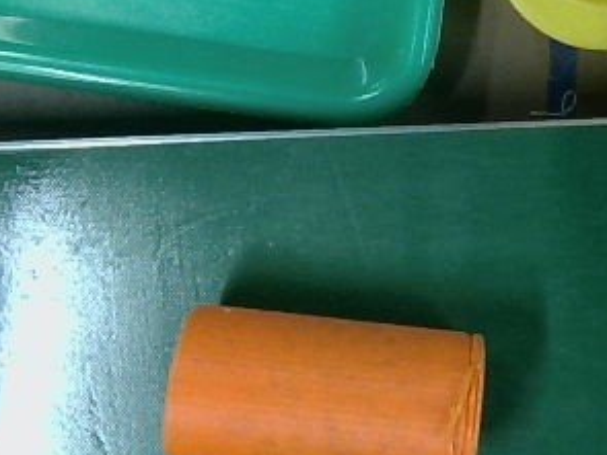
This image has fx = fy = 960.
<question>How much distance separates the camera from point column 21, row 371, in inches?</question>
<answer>11.5in</answer>
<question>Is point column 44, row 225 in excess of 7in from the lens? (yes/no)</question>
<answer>Yes</answer>
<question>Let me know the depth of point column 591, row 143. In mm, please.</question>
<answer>259mm</answer>
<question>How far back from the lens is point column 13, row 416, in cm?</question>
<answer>29.4cm</answer>
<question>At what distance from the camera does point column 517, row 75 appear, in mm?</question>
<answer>326mm</answer>
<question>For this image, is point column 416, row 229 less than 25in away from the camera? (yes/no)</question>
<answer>Yes</answer>
